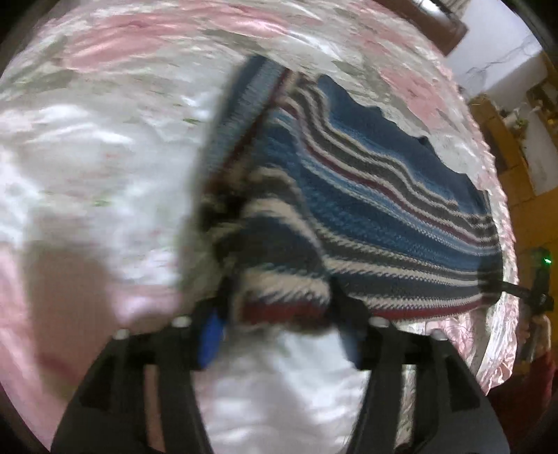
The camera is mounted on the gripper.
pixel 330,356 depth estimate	128 millimetres
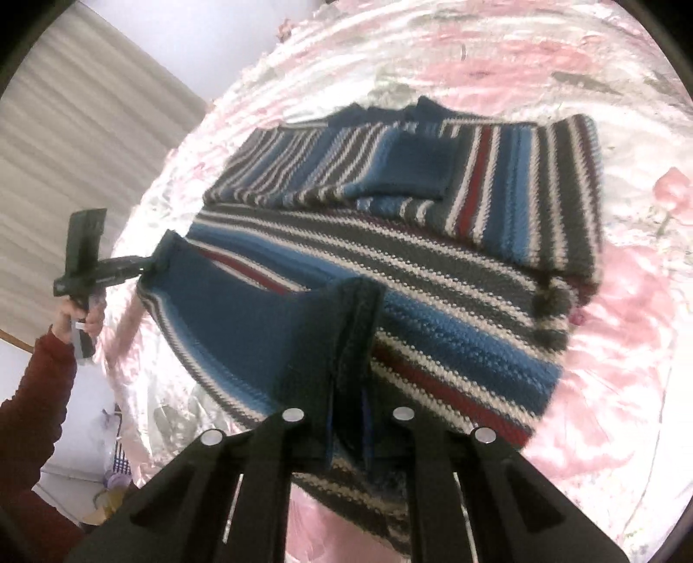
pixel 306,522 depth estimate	161 millimetres
